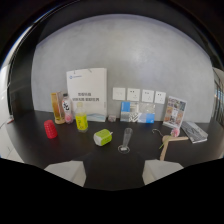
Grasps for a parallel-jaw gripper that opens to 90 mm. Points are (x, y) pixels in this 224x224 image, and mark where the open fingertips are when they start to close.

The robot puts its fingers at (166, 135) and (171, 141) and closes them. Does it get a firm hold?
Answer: Yes

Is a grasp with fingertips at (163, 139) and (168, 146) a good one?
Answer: No

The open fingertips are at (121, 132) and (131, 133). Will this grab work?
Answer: No

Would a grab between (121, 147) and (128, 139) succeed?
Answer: No

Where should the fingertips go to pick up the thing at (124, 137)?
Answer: [[121, 140], [131, 142]]

